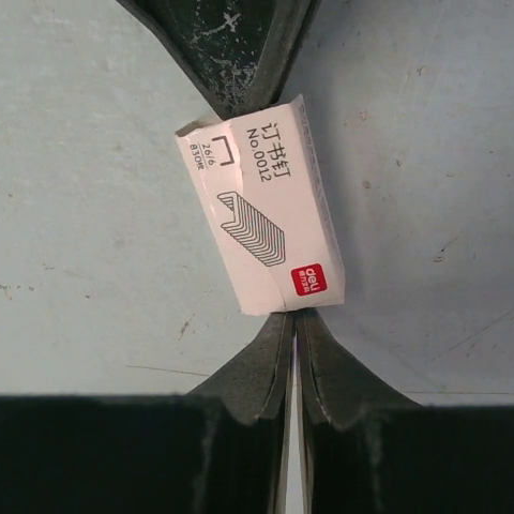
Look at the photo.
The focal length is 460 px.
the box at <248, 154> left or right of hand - left
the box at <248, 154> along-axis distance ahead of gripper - 0.8 centimeters
